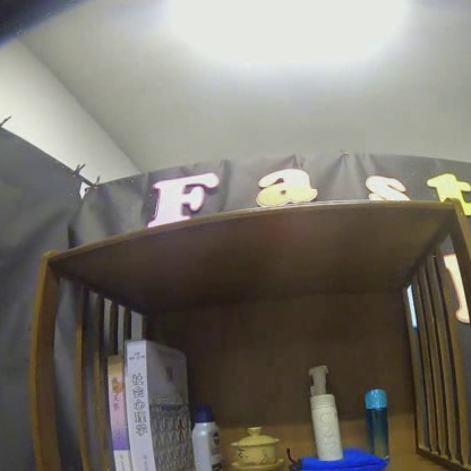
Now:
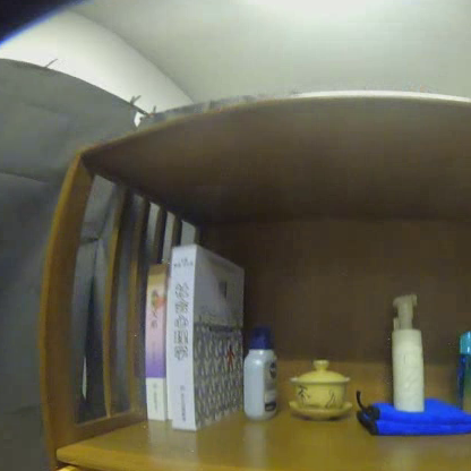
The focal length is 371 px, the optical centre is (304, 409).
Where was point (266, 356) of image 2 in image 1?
[209, 427]
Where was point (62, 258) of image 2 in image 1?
[44, 356]
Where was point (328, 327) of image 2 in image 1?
[259, 397]
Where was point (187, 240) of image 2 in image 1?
[136, 330]
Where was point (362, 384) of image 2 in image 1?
[292, 442]
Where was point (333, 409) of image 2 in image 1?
[268, 465]
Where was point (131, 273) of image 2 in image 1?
[94, 362]
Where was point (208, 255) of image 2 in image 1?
[156, 347]
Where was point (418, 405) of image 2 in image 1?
[337, 455]
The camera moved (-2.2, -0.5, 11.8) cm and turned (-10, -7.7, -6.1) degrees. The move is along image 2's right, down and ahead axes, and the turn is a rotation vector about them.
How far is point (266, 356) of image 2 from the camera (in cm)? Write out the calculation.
Same point in image 1: (209, 427)
Lens distortion: too large to triangulate
Estimated depth: about 47.2 cm
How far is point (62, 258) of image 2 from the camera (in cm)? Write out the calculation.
Same point in image 1: (44, 356)
Lens distortion: too large to triangulate
Estimated depth: about 28.5 cm
